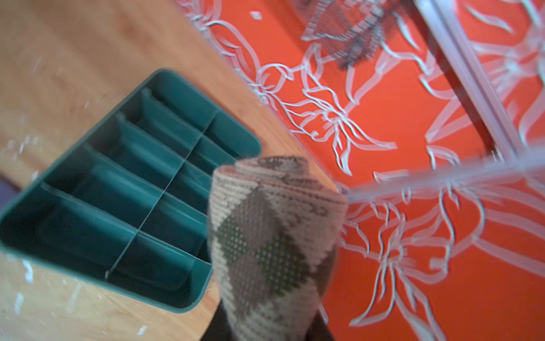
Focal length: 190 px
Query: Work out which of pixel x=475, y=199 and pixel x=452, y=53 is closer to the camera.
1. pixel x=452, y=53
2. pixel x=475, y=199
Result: 1.
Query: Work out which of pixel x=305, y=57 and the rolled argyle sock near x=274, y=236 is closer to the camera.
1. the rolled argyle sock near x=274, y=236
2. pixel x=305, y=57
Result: 1.
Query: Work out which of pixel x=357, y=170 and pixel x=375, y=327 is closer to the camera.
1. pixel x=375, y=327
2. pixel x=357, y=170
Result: 1.
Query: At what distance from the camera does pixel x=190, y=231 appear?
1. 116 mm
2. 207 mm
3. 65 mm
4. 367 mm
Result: 4.
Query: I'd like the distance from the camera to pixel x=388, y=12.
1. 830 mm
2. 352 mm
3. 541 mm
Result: 2.
